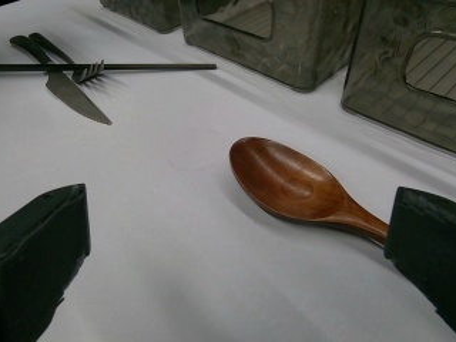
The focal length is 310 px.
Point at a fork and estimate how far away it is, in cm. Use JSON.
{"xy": [90, 73], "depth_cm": 28.0}
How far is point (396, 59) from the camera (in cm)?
17.0
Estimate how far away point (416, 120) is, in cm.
18.1
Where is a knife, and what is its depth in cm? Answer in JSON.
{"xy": [61, 86], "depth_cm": 27.7}
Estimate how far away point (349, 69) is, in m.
0.193
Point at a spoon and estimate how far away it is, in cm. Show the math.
Pixel: (289, 184)
Edge pixels: (295, 219), (322, 167)
Size in the image = √((322 - 295)² + (219 - 167)²) = 59 px
Actual size ≈ 3.0 cm
Depth = focal length · actual size / size in the image = 310 · 3.0 / 59 = 15.8 cm
